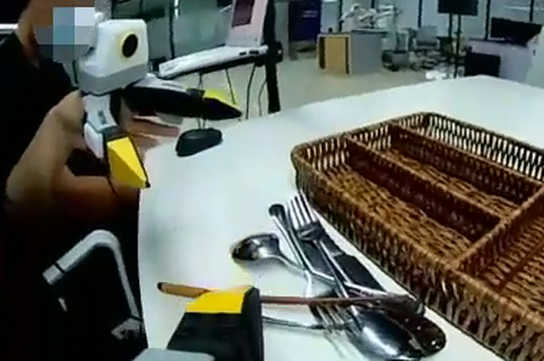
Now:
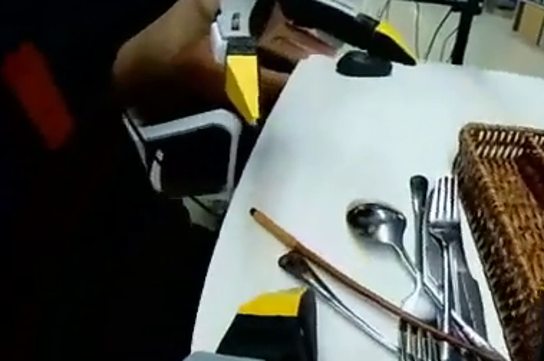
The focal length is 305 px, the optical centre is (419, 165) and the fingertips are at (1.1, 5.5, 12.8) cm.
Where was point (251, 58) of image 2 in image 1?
[125, 139]
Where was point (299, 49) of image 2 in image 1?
[147, 139]
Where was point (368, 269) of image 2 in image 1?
[264, 283]
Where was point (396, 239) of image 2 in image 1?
[276, 252]
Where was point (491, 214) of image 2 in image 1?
[341, 203]
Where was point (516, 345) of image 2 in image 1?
[408, 283]
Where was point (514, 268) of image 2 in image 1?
[378, 232]
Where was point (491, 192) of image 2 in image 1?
[336, 189]
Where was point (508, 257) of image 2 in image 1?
[369, 226]
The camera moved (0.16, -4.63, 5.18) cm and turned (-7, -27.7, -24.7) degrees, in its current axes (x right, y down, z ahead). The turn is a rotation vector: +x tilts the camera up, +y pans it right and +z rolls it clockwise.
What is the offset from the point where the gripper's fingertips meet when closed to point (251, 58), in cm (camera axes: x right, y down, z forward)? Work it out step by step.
Match in image 1: (125, 139)
Lens distortion: too large to triangulate
Depth ≈ 16.5 cm
Right of the camera ≈ -10.7 cm
Down from the camera ≈ -6.9 cm
From the fingertips = (right, down, depth) - fingertips = (-10.7, -6.9, 16.5) - (1.1, 5.5, 12.8) = (-11.8, -12.4, 3.7) cm
Would the fingertips close on that exact spot? no
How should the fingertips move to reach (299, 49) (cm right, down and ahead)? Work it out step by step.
Match in image 1: (147, 139)
Lens distortion: too large to triangulate
Depth ≈ 28.1 cm
Right of the camera ≈ -12.4 cm
Down from the camera ≈ -12.0 cm
From the fingertips = (right, down, depth) - fingertips = (-12.4, -12.0, 28.1) - (1.1, 5.5, 12.8) = (-13.5, -17.5, 15.3) cm
Would the fingertips close on that exact spot? no
